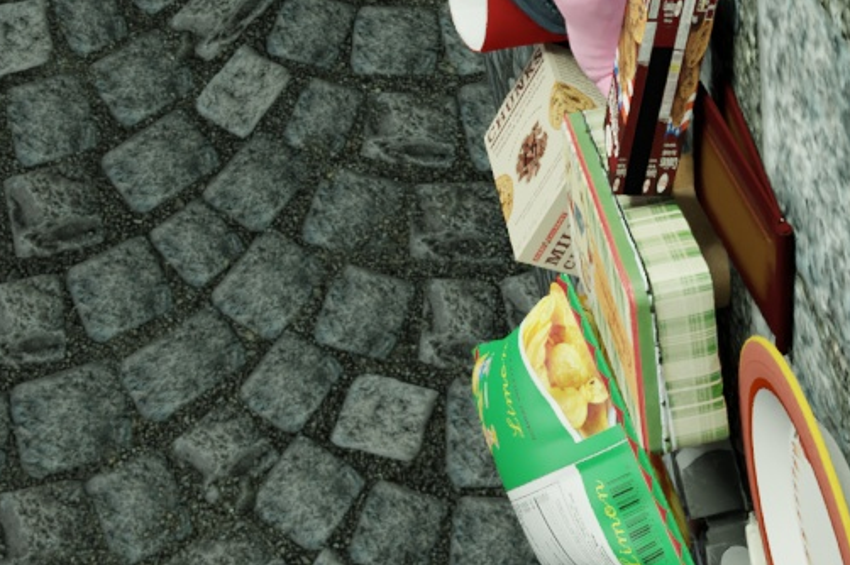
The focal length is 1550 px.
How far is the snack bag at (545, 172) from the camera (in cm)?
112.8
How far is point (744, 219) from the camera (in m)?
0.757
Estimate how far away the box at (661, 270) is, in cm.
87.0
